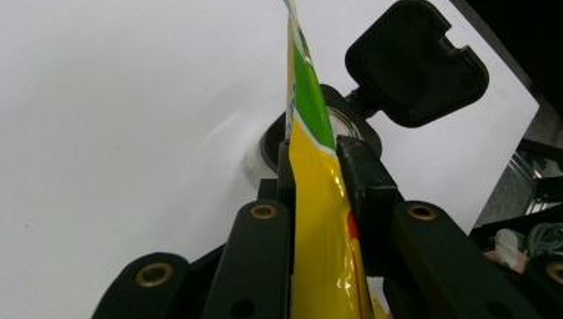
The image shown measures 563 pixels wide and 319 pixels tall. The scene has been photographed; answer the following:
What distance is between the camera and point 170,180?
26.3 cm

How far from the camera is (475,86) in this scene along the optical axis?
17.6cm

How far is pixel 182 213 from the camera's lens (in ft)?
0.86

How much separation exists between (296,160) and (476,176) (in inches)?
13.91

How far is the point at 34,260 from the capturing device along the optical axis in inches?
8.92

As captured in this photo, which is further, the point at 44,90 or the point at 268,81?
the point at 268,81

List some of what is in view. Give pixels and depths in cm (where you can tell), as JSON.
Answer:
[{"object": "pouch", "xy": [320, 225], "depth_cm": 8.0}, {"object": "clear jar", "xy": [273, 139]}]

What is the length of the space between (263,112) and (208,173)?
0.07 metres

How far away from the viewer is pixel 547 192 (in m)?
1.32

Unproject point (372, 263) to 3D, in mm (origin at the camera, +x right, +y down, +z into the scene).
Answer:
(24, 28, 84)

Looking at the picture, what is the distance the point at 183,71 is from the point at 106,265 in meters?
0.17

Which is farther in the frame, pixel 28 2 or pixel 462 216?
pixel 462 216

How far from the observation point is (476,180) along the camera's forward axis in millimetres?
365

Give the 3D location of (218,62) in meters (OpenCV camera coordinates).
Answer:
(-0.057, -0.088, 0.293)

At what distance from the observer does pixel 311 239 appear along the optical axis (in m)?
0.08

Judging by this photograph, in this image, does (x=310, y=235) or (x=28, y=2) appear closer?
(x=310, y=235)

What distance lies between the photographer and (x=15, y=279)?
0.727 feet

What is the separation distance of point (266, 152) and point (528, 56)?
1.37 meters
